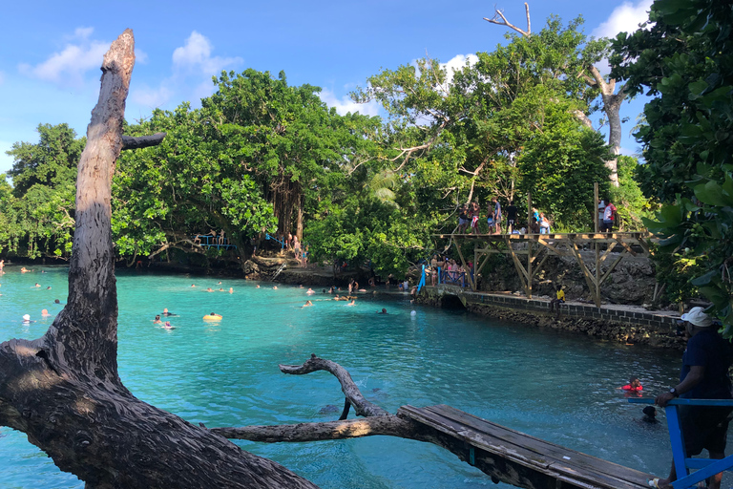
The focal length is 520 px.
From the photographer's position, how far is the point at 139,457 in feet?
9.68

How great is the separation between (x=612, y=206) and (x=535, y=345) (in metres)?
5.83

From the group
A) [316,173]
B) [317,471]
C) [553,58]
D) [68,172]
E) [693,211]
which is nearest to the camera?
[693,211]

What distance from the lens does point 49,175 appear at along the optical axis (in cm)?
4822

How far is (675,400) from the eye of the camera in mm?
3770

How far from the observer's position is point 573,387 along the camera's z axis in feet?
41.3

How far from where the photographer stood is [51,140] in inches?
1890

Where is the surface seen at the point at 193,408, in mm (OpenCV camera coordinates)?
(-3578, 3381, 10688)

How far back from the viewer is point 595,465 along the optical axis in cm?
436

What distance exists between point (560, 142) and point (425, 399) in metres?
14.7

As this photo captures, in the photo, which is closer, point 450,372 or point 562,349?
point 450,372

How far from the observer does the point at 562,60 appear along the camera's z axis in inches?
1039

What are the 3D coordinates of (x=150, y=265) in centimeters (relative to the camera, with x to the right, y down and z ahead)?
(-1974, 187, 4725)

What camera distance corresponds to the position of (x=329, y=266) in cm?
3838

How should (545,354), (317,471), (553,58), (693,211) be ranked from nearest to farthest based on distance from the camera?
(693,211), (317,471), (545,354), (553,58)

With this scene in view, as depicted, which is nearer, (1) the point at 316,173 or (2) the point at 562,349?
(2) the point at 562,349

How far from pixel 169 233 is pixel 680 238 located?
131 ft

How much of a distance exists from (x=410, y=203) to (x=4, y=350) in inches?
1043

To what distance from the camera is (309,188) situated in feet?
123

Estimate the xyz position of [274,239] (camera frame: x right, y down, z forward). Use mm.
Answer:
(-6953, -396, 39062)

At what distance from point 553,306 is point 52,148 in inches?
1870

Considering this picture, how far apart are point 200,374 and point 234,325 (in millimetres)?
7653

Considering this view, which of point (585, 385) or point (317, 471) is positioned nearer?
point (317, 471)
